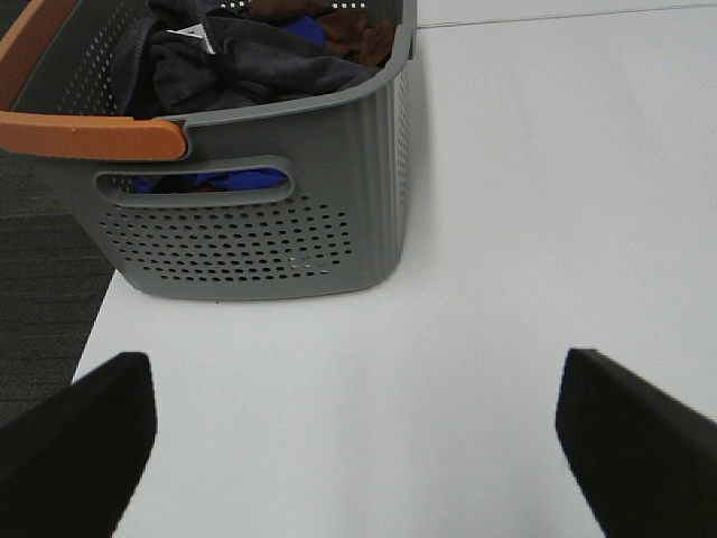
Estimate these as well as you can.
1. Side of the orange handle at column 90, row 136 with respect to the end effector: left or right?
left
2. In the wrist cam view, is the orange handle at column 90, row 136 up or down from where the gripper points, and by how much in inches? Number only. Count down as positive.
-0.8
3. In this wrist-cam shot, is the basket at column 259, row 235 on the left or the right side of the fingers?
left
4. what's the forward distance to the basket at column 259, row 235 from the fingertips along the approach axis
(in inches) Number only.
9.8
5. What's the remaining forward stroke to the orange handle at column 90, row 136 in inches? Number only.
7.8
